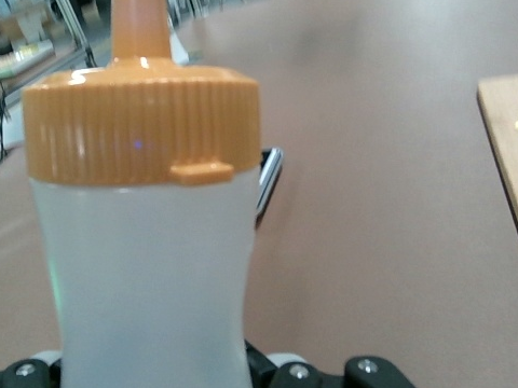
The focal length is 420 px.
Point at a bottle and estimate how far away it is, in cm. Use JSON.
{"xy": [142, 144], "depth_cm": 6.8}
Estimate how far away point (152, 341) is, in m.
0.074
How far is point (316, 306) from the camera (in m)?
0.359
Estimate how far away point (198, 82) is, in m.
0.071
